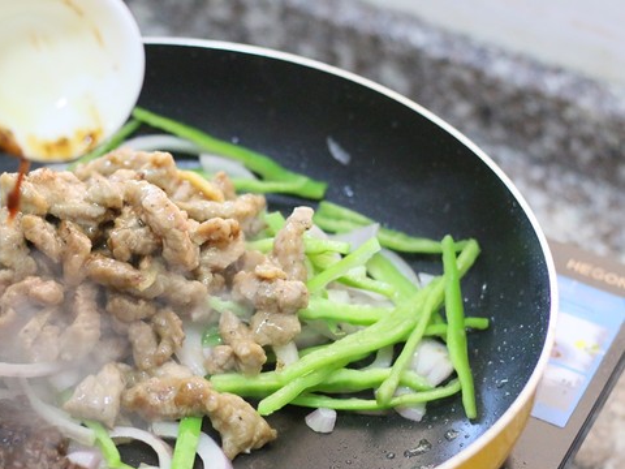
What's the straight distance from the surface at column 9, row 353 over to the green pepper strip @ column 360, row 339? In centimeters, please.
It comes to 12.0 centimetres.
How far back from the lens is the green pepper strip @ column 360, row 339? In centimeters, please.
48.8 centimetres from the camera.
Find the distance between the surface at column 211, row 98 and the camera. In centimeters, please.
58.2 centimetres.
